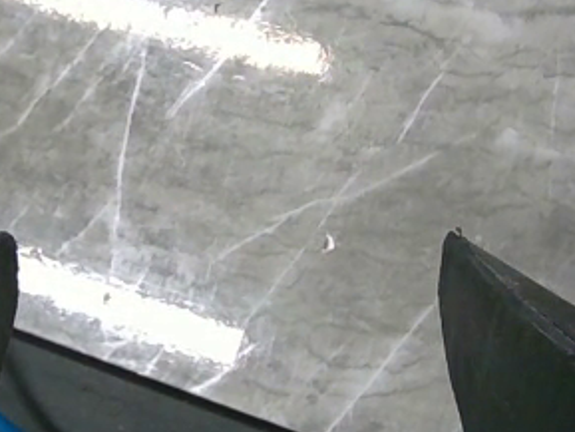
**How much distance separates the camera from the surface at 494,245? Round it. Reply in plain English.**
About 30 centimetres.

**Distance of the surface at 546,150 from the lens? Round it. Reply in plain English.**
Its depth is about 30 centimetres.

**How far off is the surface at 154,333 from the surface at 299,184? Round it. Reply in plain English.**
About 8 centimetres apart.

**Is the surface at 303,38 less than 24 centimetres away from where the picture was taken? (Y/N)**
N

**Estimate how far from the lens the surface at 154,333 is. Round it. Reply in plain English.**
It's roughly 32 centimetres from the lens.

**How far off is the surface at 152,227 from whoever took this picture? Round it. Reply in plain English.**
32 centimetres or so.

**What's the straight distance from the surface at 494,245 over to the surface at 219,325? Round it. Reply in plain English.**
Somewhere around 11 centimetres.

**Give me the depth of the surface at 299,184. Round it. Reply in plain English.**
About 31 centimetres from the camera.

